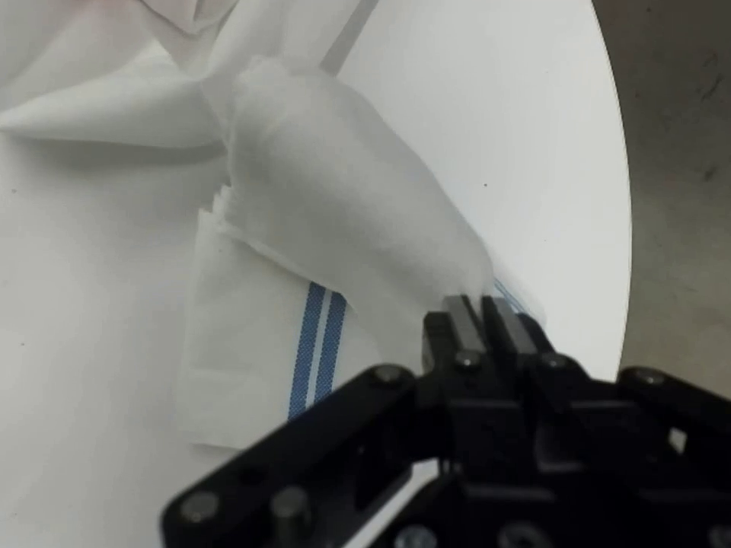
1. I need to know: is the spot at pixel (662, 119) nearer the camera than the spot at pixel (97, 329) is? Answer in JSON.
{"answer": false}
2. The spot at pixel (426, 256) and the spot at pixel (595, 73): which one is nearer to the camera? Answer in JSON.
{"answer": "spot at pixel (426, 256)"}
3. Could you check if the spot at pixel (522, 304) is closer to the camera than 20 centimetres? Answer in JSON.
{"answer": false}
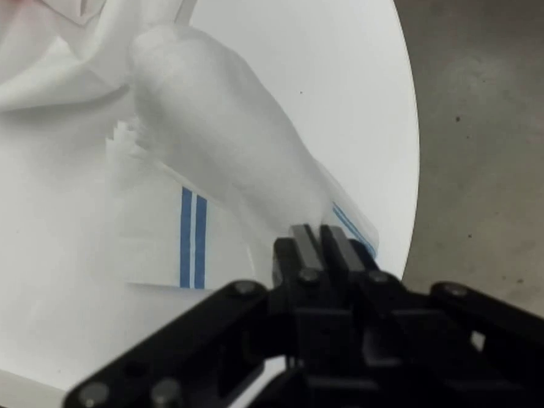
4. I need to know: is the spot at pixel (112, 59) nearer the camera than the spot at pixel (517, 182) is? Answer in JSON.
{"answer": true}
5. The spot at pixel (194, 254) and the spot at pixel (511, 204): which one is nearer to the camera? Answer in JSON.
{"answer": "spot at pixel (194, 254)"}
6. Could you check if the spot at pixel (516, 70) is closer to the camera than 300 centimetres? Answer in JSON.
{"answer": true}
